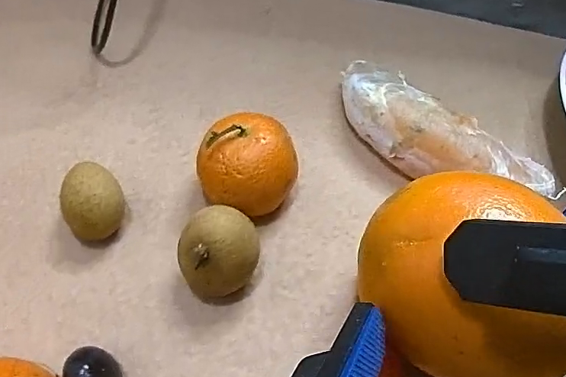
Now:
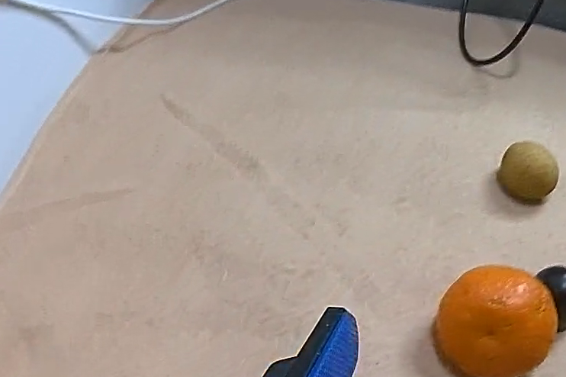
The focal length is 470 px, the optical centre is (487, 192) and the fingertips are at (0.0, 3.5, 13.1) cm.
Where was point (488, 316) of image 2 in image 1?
out of view
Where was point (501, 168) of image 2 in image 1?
[61, 203]
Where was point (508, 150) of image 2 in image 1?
[62, 180]
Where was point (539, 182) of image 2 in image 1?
[90, 218]
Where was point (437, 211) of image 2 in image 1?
[7, 267]
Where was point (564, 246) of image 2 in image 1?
[127, 304]
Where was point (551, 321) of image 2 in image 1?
out of view
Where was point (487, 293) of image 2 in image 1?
out of view
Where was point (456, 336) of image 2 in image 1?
out of view
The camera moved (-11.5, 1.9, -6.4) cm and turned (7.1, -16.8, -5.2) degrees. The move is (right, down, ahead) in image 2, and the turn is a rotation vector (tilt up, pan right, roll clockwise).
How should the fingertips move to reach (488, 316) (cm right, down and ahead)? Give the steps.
Same point in image 1: out of view, so can't triangulate
Estimated depth ≈ 14.3 cm
Right of the camera = (x - centre x) · depth / focal length = (488 - 487) · 14.3 / 470 = 0.0 cm
Down from the camera = (y - centre y) · depth / focal length = (316 - 192) · 14.3 / 470 = 3.8 cm
Offset = (right, down, depth) - fingertips = (0.0, 3.8, 14.3) - (0.0, 3.5, 13.1) = (0.0, 0.3, 1.2) cm
Between the fingers? maybe
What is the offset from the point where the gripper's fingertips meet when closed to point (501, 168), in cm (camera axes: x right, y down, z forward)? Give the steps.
Same point in image 1: (61, 203)
Lens distortion: too large to triangulate
Estimated depth ≈ 21.3 cm
Right of the camera = (x - centre x) · depth / focal length = (501 - 487) · 21.3 / 470 = 0.6 cm
Down from the camera = (y - centre y) · depth / focal length = (168 - 192) · 21.3 / 470 = -1.1 cm
Offset = (right, down, depth) - fingertips = (0.6, -1.1, 21.3) - (0.0, 3.5, 13.1) = (0.6, -4.6, 8.2) cm
Between the fingers? no
